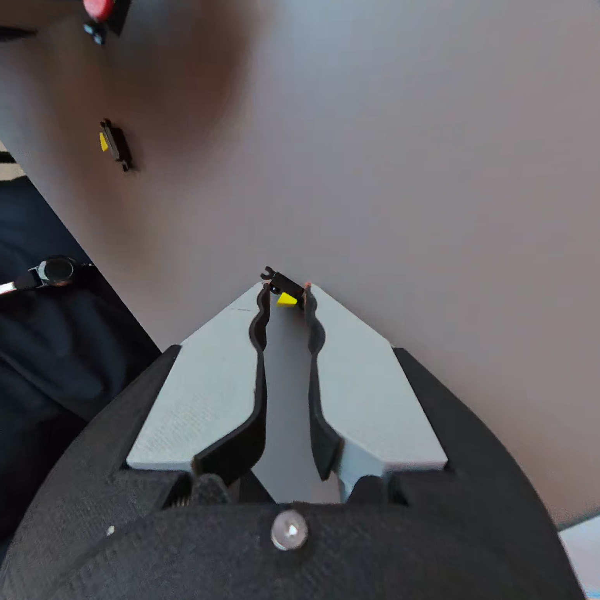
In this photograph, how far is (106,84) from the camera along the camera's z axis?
171 millimetres

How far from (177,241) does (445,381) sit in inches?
6.39

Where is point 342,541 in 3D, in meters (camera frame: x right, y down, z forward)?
(0.007, 0.038, 0.047)

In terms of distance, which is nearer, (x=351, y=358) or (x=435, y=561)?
(x=435, y=561)

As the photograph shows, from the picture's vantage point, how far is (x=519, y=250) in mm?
113

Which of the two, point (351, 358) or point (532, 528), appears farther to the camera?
point (351, 358)

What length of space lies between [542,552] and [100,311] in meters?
0.329

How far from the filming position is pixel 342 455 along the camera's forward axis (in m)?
0.068

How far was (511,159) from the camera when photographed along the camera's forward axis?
10.7 cm

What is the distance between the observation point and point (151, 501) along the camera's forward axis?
54mm

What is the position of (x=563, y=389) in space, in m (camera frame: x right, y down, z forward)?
(0.100, 0.035, 0.121)

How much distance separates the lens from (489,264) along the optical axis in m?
0.119

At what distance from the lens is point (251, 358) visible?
8.9cm

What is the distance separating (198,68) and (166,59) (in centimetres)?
2.0

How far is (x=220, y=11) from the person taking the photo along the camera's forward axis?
0.133 metres

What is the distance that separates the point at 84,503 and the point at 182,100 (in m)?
0.168

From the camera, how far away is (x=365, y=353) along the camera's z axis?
9.3 centimetres

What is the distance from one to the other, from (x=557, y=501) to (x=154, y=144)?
0.258 m

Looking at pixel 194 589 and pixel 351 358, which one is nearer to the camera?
pixel 194 589

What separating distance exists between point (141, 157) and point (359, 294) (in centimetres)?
14.4

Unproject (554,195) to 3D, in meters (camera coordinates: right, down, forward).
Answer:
(0.081, -0.033, 0.105)
